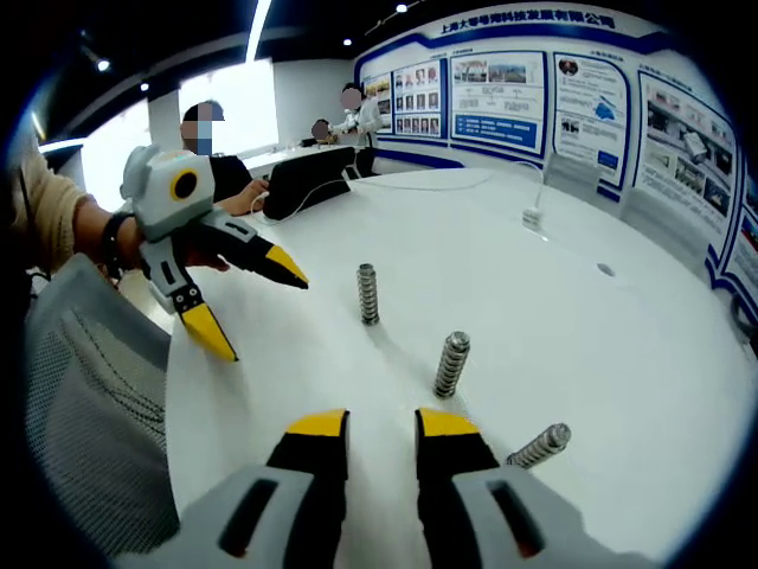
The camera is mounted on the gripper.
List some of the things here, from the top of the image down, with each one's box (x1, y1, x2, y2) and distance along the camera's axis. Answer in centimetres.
1. black laptop: [263, 147, 355, 220], 46.7 cm
2. gray mesh chair: [544, 153, 605, 206], 123.8 cm
3. silver metal spring: [358, 263, 379, 325], 19.7 cm
4. silver metal spring: [433, 331, 470, 398], 13.2 cm
5. silver metal spring: [506, 423, 571, 469], 8.1 cm

